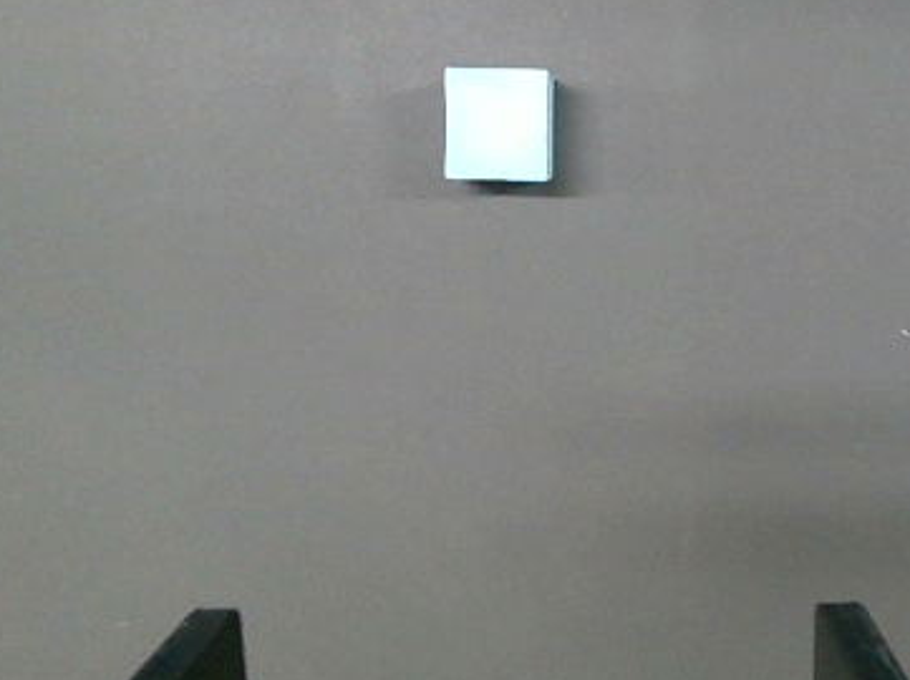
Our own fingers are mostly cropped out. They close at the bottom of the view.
Input: Is the tool tip left of the small pale sky-blue foam-like cube? Write 1 for yes and 0 for no.
Output: 0
Input: vertical distance from gripper axis to the small pale sky-blue foam-like cube (end-effector frame)?
Output: up: 0.136 metres
Input: Robot, how far forward along the tool axis is the small pale sky-blue foam-like cube from your fingertips?
Output: 0.392 metres
